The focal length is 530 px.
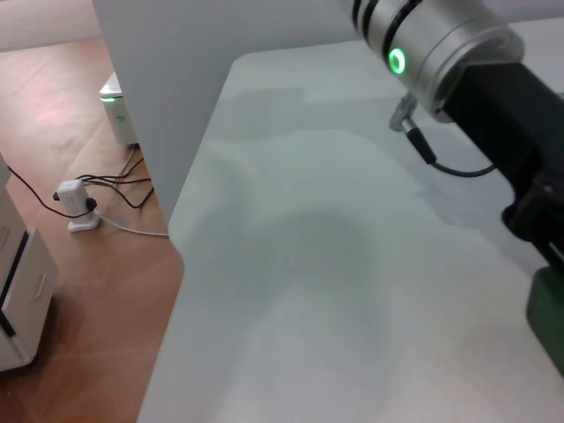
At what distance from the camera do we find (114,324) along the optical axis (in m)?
1.302

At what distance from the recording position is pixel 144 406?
10.86 inches

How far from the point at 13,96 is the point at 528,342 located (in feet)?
8.820

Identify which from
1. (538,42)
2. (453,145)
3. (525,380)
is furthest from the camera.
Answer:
(538,42)

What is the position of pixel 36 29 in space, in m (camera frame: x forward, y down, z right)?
(3.157, -1.084, -1.473)

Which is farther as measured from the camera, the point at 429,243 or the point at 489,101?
the point at 429,243

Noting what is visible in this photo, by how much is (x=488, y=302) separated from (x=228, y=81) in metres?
0.412

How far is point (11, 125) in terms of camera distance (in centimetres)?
224.7

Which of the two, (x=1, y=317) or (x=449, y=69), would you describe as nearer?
(x=449, y=69)

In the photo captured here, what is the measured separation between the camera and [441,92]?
0.976 feet

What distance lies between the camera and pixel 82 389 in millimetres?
1161

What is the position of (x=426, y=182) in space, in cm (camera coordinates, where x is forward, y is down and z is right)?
(41.1, -2.4, 10.7)

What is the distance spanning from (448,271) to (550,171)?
0.103 m

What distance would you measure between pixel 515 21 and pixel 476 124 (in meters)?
0.453

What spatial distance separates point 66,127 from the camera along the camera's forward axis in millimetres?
2177

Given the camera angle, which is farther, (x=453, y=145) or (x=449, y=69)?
(x=453, y=145)

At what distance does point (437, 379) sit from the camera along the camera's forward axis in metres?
0.269

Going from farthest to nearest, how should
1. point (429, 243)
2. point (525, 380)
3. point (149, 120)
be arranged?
point (149, 120)
point (429, 243)
point (525, 380)

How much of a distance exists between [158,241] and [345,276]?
4.172 feet

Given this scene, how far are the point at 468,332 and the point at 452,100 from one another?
128 mm

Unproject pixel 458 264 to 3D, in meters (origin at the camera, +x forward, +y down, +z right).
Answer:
(0.334, 0.031, 0.106)

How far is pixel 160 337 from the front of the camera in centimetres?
124.9

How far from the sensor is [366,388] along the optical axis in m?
0.268
